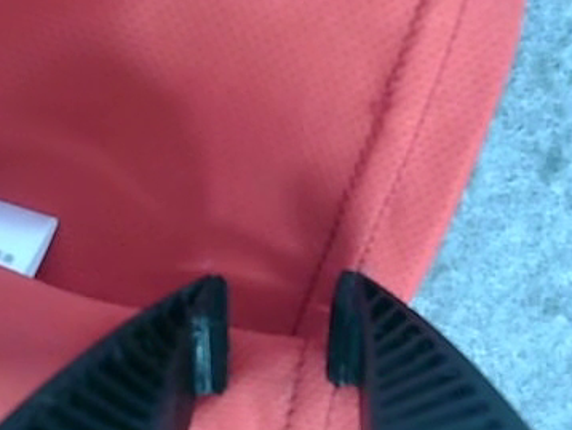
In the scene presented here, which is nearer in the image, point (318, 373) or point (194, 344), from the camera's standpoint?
point (194, 344)

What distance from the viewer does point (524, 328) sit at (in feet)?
0.504

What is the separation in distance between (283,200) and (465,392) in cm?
5.2

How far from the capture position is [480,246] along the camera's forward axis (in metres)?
0.150

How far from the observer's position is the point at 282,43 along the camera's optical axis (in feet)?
0.411

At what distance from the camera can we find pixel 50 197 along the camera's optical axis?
0.137 m

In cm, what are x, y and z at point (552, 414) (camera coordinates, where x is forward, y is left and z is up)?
(15.8, -5.7, -4.2)

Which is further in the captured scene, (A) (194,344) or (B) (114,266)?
(B) (114,266)

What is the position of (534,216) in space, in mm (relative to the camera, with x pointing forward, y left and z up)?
(149, -51, 0)

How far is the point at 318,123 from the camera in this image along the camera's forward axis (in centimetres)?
12.9

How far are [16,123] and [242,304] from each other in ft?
0.175

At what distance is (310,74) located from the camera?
0.417 feet

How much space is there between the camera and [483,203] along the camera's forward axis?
0.148 metres

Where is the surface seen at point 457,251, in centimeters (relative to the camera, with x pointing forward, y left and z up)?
(15.0, -3.5, -0.8)

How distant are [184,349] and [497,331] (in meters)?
0.074

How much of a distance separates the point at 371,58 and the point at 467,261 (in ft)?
0.163

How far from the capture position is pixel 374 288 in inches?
4.61

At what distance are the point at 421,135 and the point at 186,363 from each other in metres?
0.056

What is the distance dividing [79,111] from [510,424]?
89mm

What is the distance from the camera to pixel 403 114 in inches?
4.98
